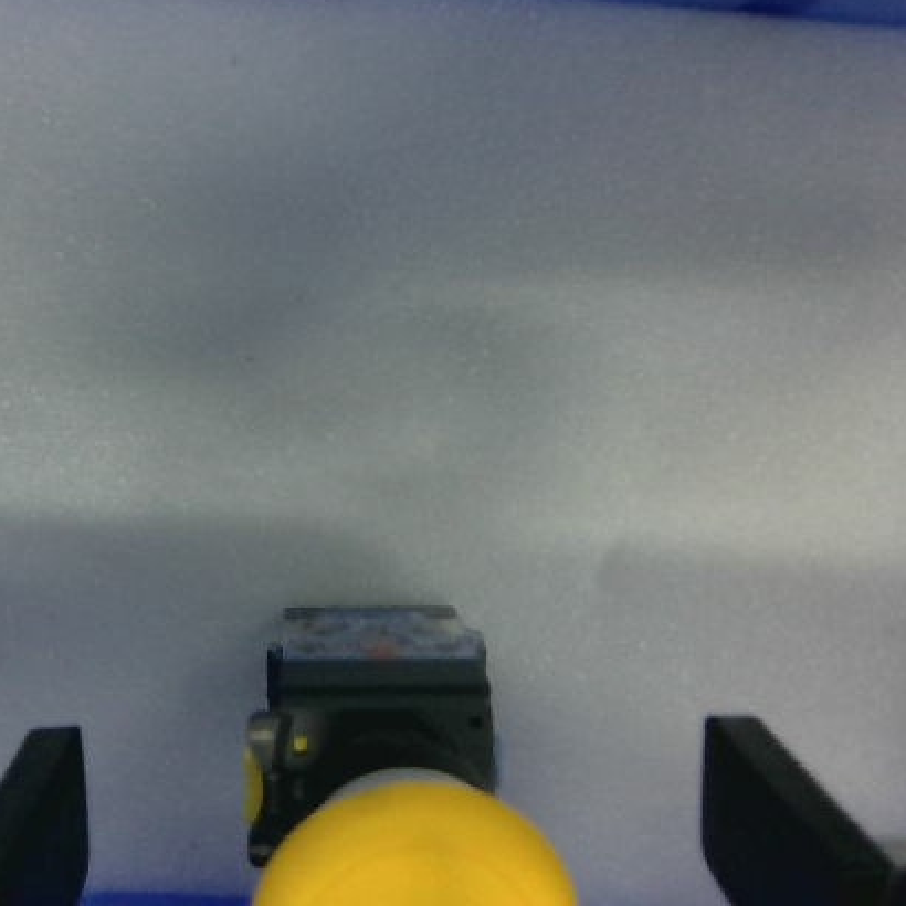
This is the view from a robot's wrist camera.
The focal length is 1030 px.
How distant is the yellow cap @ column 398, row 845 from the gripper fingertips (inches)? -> 1.0
